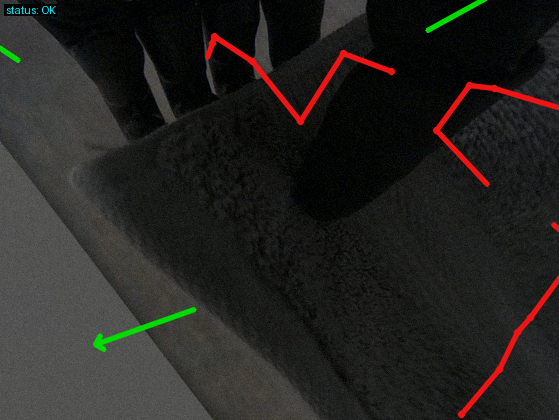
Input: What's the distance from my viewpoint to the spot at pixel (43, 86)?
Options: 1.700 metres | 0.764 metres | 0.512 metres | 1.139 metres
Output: 0.764 metres
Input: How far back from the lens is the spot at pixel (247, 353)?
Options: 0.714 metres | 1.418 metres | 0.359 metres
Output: 0.714 metres
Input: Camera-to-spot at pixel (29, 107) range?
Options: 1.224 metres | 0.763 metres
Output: 0.763 metres
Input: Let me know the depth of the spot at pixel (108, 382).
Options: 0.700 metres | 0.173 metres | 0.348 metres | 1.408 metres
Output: 0.700 metres
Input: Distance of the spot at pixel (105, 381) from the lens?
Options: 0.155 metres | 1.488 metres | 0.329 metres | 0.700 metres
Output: 0.700 metres
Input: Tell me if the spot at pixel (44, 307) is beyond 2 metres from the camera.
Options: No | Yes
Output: No
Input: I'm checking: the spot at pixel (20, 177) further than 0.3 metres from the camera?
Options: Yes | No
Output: Yes
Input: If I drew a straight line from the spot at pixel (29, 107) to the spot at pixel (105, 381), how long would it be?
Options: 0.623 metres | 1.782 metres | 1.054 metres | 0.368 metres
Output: 0.623 metres
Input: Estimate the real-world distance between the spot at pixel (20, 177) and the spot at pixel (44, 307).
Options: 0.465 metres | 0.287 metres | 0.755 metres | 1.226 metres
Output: 0.287 metres
